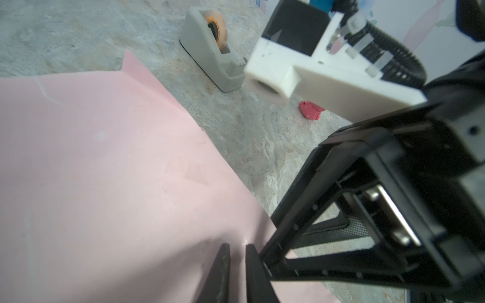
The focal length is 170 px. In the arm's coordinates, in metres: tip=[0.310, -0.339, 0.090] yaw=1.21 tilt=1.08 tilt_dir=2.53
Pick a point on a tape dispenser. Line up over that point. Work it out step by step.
Tape dispenser: pixel (209, 60)
Spot straight below the gripper: (231, 251)
Gap right in the image ≈ -0.023 m
Gap up in the image ≈ 0.239 m
Image right, in the arm's axes = (cos(yaw), sin(yaw)) = (cos(1.21), sin(1.21)) = (0.353, 0.936)
Image up, in the arm's axes = (-sin(yaw), cos(yaw)) = (-0.936, 0.353)
Move = gap right × image right + gap up × image up = -0.023 × (0.353, 0.936) + 0.239 × (-0.936, 0.353) = (-0.232, 0.063) m
Goal = tip + move = (0.310, -0.339) + (-0.232, 0.063) = (0.078, -0.276) m
Length of the move = √((-0.232)² + 0.063²) = 0.240 m
Lined up already (within 0.02 m)? 0.240 ≥ 0.02, so no
